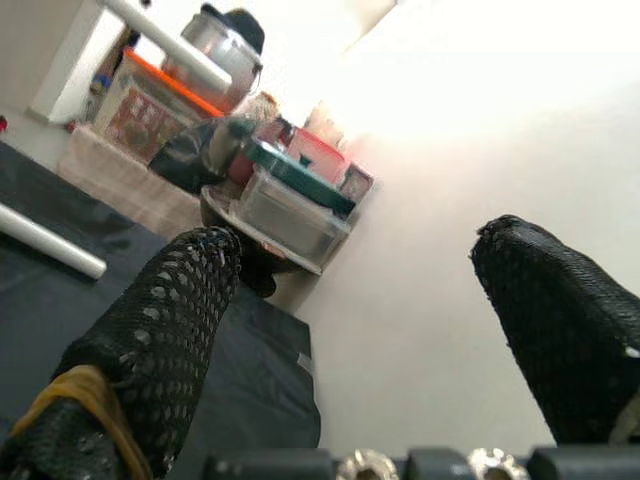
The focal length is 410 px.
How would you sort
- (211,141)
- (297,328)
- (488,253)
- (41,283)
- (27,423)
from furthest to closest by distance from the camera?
(211,141), (297,328), (41,283), (488,253), (27,423)

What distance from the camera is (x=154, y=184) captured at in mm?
1231

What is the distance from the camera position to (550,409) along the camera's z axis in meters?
0.074

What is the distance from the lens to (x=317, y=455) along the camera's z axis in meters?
0.054

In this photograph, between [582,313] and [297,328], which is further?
[297,328]

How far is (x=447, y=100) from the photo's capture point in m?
0.972

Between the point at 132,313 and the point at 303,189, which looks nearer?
the point at 132,313

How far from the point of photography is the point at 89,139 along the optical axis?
3.875ft

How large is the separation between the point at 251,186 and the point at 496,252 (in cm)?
93.4

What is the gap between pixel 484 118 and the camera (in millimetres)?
764

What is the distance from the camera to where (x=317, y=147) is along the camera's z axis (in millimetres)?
1103

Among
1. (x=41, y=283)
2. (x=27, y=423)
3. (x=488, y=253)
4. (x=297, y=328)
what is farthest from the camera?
(x=297, y=328)

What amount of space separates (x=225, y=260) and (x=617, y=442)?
79mm

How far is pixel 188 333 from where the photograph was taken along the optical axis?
0.234 feet

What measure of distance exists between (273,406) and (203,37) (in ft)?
3.683

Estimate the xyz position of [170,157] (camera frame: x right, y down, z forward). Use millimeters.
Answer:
(-457, -239, 1229)

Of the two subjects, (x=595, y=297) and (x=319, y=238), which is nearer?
(x=595, y=297)

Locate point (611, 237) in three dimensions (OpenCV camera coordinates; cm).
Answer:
(28.5, 0.2, 39.3)

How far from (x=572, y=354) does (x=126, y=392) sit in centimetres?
7.2

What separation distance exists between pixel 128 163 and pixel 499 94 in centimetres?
102.0

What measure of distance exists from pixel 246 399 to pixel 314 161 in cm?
70.0

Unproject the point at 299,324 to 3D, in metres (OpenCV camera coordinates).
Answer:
(-0.046, 0.198, 0.901)

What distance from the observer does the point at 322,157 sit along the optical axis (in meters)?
1.112
